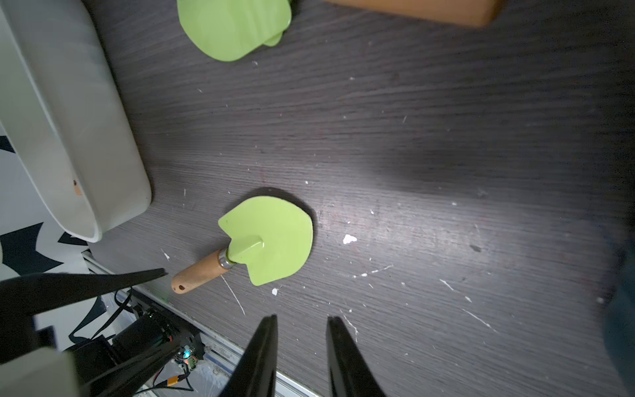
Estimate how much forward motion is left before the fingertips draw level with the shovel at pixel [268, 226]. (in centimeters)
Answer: Around 9.5 cm
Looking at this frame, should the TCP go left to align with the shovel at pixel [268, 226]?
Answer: Yes
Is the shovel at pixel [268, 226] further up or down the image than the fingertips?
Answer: Up
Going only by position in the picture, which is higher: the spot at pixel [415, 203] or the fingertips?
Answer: The spot at pixel [415, 203]
